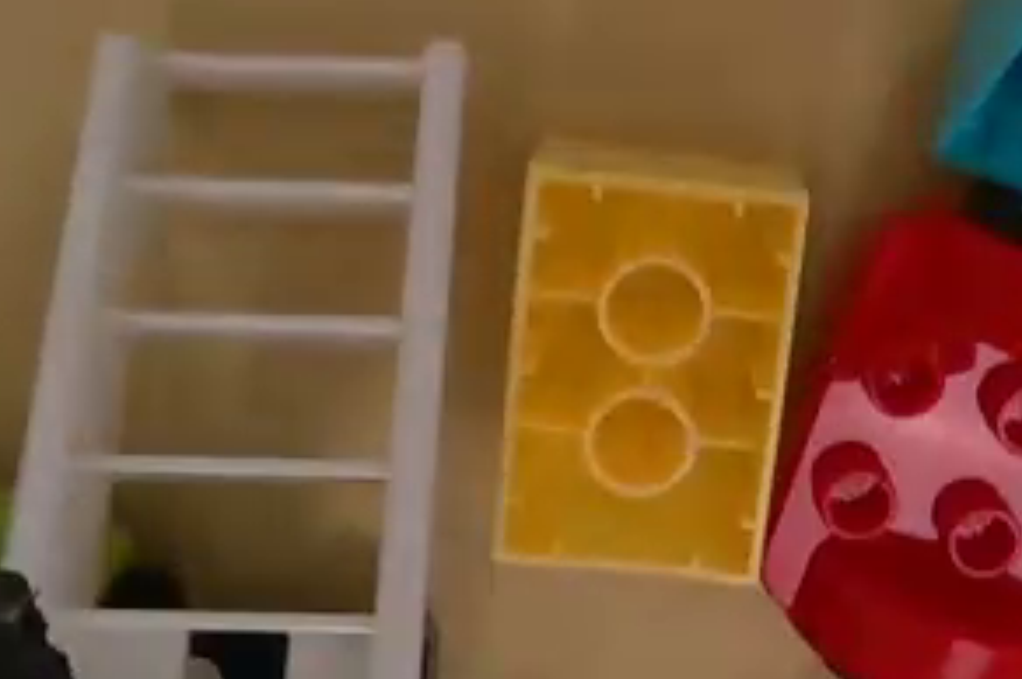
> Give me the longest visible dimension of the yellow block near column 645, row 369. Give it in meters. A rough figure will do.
That's around 0.05 meters.
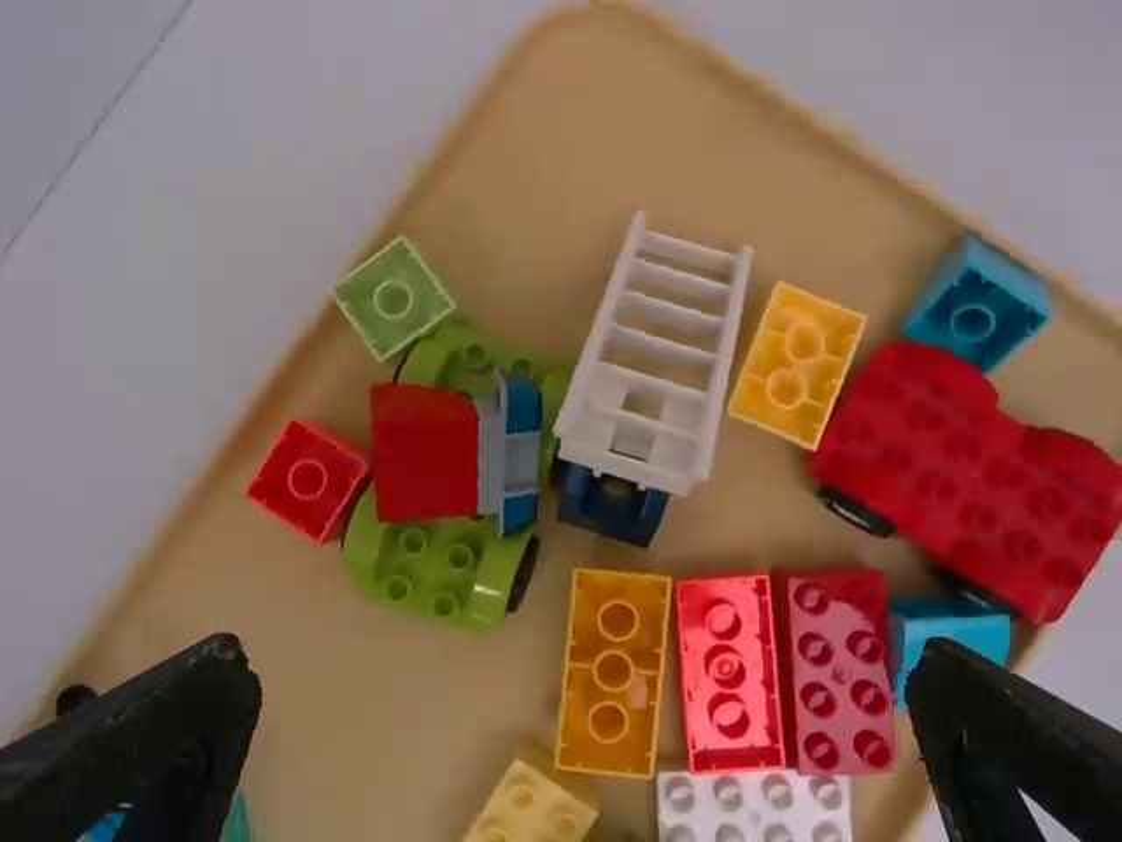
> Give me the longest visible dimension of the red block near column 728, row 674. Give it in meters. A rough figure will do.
That's around 0.06 meters.
